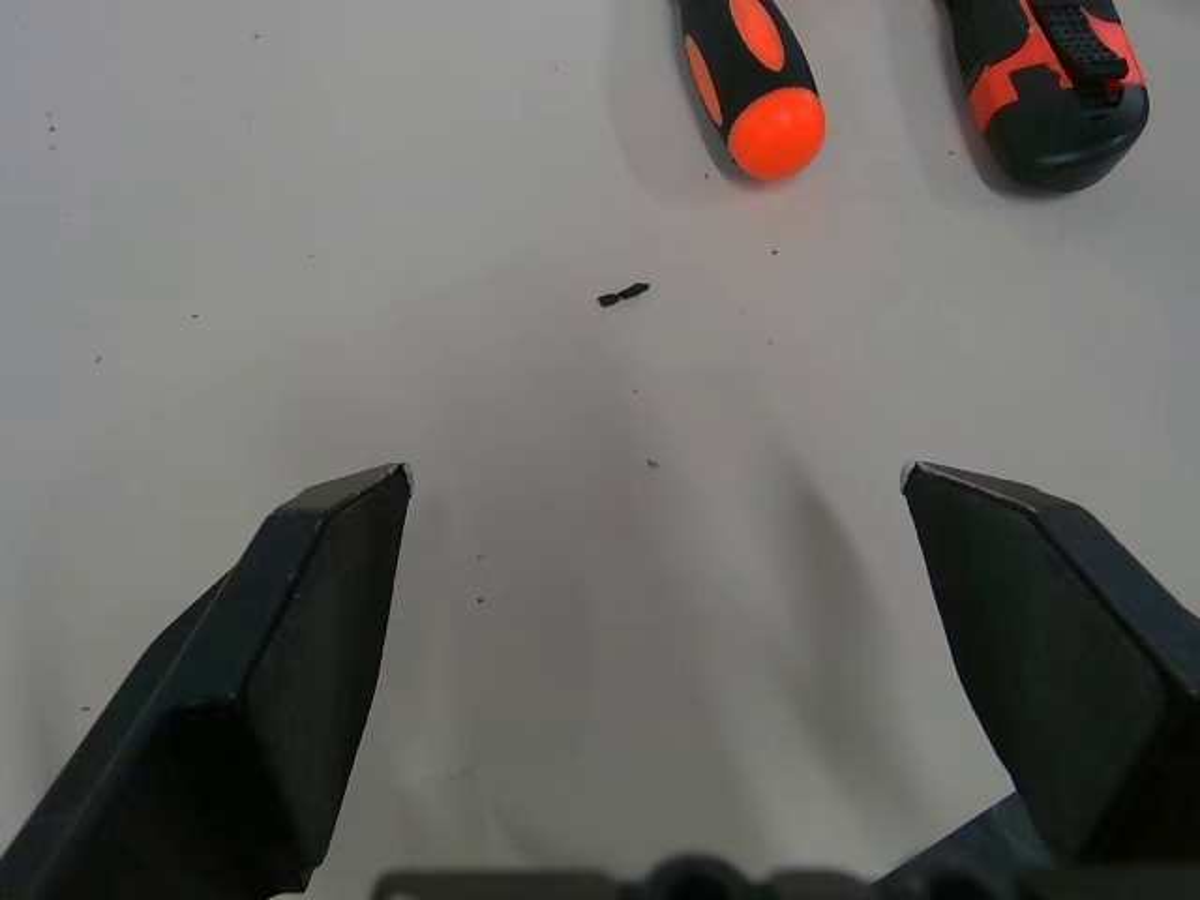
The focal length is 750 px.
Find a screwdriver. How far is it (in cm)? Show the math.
Location: (752, 74)
Opposite edges: (702, 98), (807, 63)
Span in pixels = sqrt((807 - 702)**2 + (98 - 63)**2) = 111 px
True span ~ 2.3 cm
Depth = focal length * true span / span in pixels = 750 * 2.3 / 111 = 15.5 cm
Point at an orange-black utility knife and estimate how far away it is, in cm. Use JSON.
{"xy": [1052, 74], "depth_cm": 16.4}
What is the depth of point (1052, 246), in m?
0.16
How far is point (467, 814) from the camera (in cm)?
12.0
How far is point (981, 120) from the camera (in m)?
0.17
